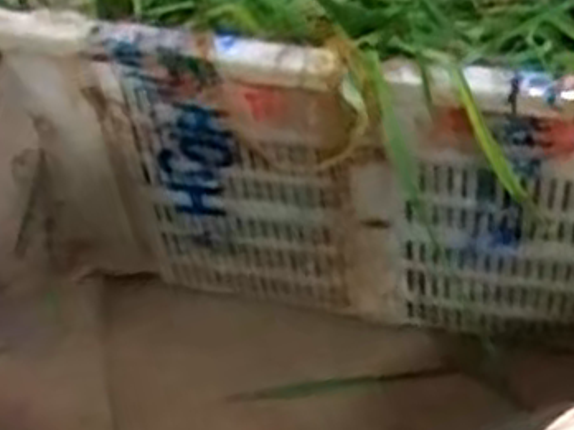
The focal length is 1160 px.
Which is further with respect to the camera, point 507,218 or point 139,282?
point 139,282

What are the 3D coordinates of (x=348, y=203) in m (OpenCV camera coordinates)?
(0.052, -0.010, 0.979)

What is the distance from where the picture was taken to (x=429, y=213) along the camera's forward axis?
98.1 cm

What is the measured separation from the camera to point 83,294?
3.962 feet

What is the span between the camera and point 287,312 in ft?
3.786

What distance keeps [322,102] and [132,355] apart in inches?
15.20

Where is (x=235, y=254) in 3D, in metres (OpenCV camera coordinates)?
(-0.050, 0.038, 1.114)

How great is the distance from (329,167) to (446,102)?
0.138 m

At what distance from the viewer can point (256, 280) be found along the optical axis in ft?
3.745

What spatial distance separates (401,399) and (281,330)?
0.139 m

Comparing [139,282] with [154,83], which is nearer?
[154,83]

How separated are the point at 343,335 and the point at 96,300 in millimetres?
264

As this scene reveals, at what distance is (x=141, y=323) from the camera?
1167 mm

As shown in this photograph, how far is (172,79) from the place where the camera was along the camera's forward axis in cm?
91.9

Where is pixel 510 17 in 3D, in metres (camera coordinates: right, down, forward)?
(0.189, -0.167, 0.973)

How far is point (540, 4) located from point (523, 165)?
172 mm

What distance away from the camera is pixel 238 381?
43.91 inches

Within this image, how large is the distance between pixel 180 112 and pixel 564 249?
1.110 ft

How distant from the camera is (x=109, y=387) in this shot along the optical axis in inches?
44.29

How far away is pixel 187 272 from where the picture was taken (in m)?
1.156
